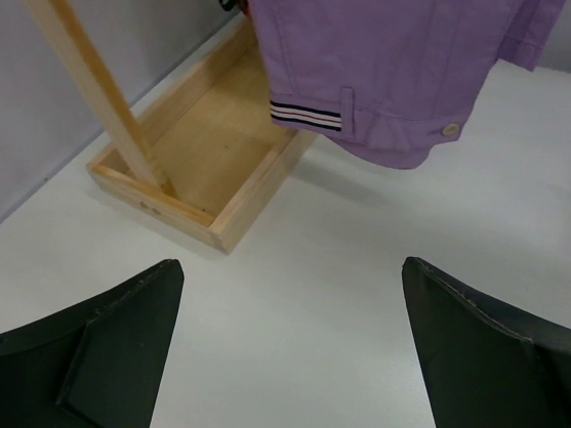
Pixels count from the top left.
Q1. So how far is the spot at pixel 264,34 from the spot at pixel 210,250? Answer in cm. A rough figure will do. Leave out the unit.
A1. 26

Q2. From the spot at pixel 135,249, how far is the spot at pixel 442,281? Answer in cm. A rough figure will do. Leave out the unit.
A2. 47

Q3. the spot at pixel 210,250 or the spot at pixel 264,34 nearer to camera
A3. spot at pixel 264,34

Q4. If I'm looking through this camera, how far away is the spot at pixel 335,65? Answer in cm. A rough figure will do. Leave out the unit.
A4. 37

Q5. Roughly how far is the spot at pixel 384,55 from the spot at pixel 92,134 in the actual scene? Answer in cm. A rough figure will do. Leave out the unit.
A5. 53

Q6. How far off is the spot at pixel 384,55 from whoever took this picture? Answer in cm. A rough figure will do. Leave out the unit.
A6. 34

